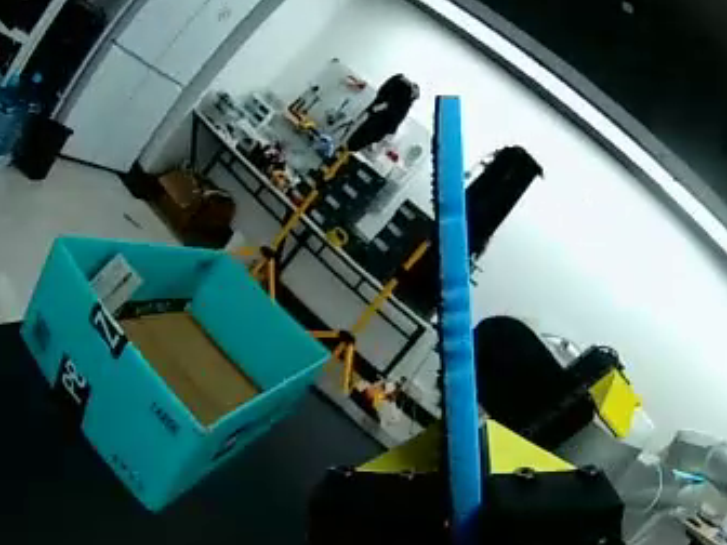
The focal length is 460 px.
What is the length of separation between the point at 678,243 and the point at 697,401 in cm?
125.8

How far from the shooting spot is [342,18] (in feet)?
11.429

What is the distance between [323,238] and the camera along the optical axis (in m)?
2.921

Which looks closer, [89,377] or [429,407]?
[89,377]

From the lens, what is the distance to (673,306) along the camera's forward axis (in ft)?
9.106

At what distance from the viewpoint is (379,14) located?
340.8 cm

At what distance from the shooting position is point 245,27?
2.948 m

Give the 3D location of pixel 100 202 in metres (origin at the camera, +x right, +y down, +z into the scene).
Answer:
(-1.730, -0.411, 2.581)

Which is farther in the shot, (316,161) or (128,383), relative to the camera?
(316,161)

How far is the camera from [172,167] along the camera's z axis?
11.106 feet

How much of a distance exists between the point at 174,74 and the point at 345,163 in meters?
1.414

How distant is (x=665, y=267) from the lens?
2.806m

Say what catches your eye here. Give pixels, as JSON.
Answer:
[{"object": "insole", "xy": [453, 282]}]

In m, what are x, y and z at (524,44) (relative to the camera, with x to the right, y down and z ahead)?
(1.045, -1.583, 2.722)

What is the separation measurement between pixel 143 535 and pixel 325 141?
127.73 inches

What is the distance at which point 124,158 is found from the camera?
3005 mm

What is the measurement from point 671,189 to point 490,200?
148.1 centimetres

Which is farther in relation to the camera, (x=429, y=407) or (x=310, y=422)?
(x=429, y=407)
